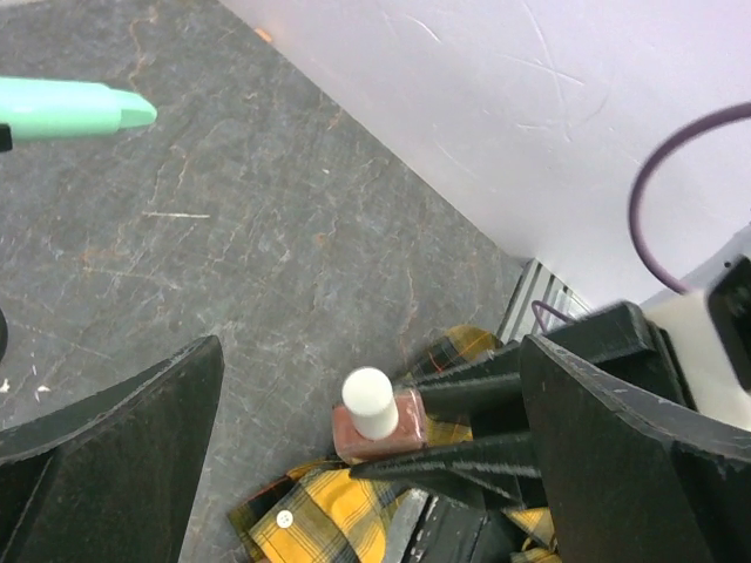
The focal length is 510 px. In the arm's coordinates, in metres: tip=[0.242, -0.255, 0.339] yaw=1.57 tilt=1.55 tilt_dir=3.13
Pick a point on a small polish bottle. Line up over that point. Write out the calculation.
Small polish bottle: at (378, 416)
Going straight down, the gripper lands at: (165, 546)
Gap right in the image ~ 0.016 m
Gap up in the image ~ -0.010 m (measured in the arm's xy plane; from this camera angle, the point appears above the landing spot)
Image right, in the arm's axes = (cos(yaw), sin(yaw)) = (cos(1.57), sin(1.57)) = (0.001, 1.000)
Image up, in the arm's axes = (-sin(yaw), cos(yaw)) = (-1.000, 0.001)
Move = gap right * image right + gap up * image up = 0.016 * (0.001, 1.000) + (-0.010) * (-1.000, 0.001) = (0.010, 0.016) m
Goal = tip + move = (0.242, -0.255) + (0.010, 0.016) = (0.252, -0.239) m
Distance to move = sqrt(0.010**2 + 0.016**2) = 0.019 m
Lined up to begin with (within 0.02 m)? 0.019 < 0.02, so yes
